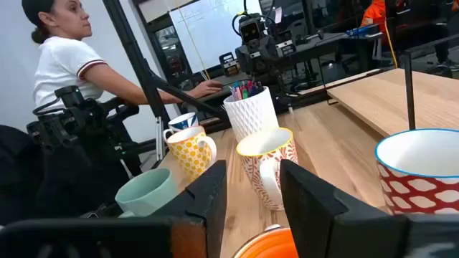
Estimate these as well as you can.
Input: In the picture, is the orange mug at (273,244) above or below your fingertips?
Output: The orange mug at (273,244) appears below the fingertips in the picture.
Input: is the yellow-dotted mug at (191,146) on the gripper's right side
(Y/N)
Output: N
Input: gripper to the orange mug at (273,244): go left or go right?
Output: Hmm, right.
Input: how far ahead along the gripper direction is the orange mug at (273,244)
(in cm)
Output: 4.4 centimetres forward.
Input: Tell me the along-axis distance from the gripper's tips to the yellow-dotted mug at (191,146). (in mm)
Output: That'd be 333 millimetres.
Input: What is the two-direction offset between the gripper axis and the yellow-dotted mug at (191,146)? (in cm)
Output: It's 9.7 centimetres left and 14.0 centimetres down.
